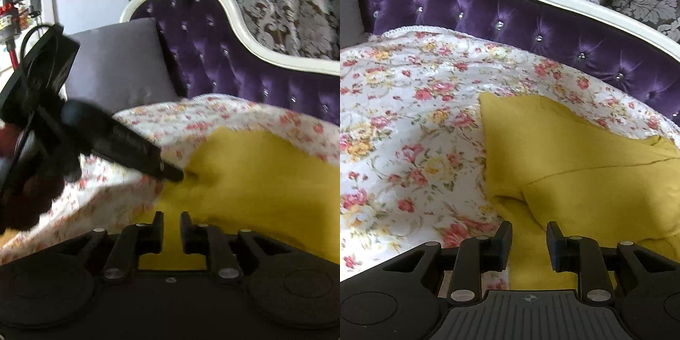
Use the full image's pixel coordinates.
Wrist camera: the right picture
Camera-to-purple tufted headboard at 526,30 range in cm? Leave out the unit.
42.8
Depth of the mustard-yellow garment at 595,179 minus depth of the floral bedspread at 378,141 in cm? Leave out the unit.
4.2
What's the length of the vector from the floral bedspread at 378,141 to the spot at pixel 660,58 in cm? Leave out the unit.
55.1
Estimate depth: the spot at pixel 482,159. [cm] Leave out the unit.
22.0
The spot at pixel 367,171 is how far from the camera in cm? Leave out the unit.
18.2
